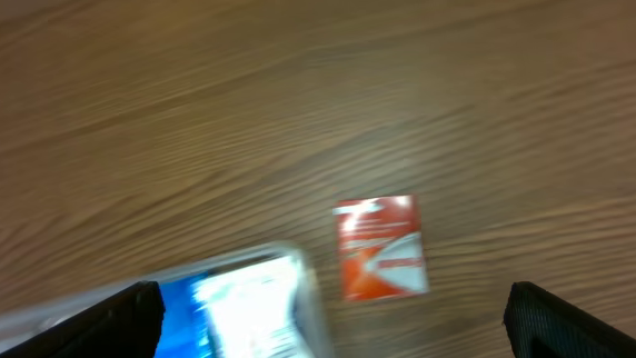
Query: between the spot at pixel [449, 19] and the spot at pixel [107, 321] which is further from camera
Result: the spot at pixel [449, 19]
Query: From the spot at pixel [70, 301], how far is the spot at pixel [449, 19]?
Result: 0.494 meters
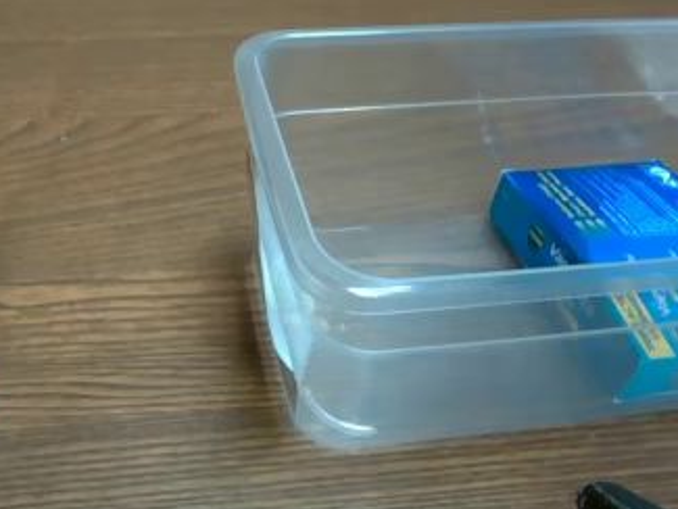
Query: between the spot at pixel [424, 9] and the spot at pixel [566, 111] which is further from camera
Result: the spot at pixel [424, 9]
Query: From the spot at pixel [286, 405], how far is the spot at pixel [566, 111]?
Result: 0.176 meters
